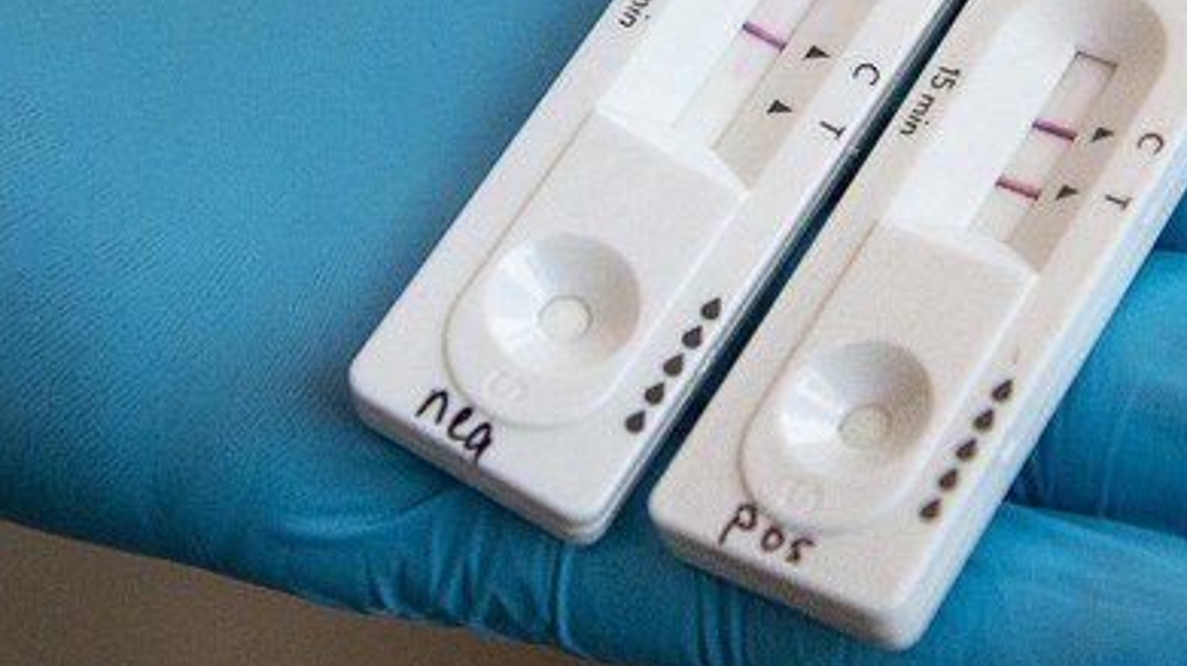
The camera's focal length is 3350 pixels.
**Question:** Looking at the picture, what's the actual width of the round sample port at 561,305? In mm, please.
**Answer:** 11

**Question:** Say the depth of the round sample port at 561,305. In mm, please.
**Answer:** 242

